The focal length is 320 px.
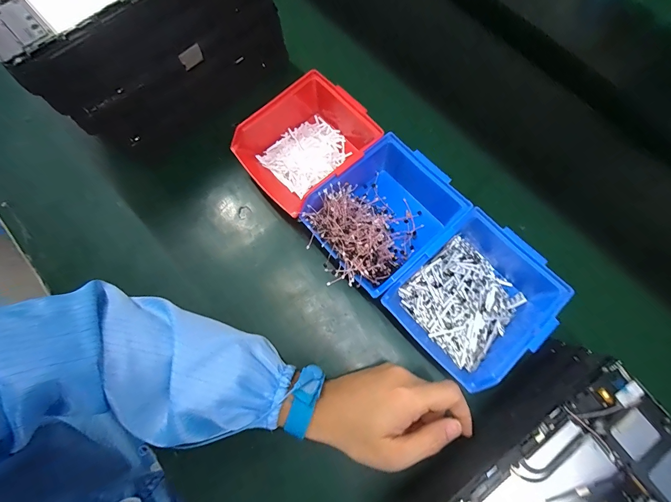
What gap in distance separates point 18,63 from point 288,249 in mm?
271

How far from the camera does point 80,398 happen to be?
25.8 cm

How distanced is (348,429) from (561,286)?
23.5 cm

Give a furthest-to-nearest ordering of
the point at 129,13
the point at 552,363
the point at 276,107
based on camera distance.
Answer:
the point at 276,107
the point at 552,363
the point at 129,13

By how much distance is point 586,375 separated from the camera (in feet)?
0.900

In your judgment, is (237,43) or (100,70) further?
(237,43)

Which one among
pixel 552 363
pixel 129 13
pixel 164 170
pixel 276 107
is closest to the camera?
pixel 129 13

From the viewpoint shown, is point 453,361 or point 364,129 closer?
point 453,361

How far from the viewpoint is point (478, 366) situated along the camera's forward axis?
0.323 meters

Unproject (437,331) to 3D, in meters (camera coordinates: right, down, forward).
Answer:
(0.105, 0.083, 0.335)

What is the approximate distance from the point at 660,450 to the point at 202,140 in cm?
55.5

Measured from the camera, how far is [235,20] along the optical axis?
0.350 metres

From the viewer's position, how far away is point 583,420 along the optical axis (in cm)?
26.3

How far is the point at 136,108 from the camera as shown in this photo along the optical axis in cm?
33.4

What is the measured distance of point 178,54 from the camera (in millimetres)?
327

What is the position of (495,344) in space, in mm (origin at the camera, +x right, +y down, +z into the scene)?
(165, 96, 335)

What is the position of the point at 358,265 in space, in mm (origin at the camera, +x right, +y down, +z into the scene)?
(23, 15, 317)

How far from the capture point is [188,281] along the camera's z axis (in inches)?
14.70

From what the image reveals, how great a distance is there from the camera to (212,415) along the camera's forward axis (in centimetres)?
26.0

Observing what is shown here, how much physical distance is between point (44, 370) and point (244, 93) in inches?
14.25

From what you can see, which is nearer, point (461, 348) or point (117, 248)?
point (461, 348)

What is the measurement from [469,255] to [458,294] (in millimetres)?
52

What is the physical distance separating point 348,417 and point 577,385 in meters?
0.194
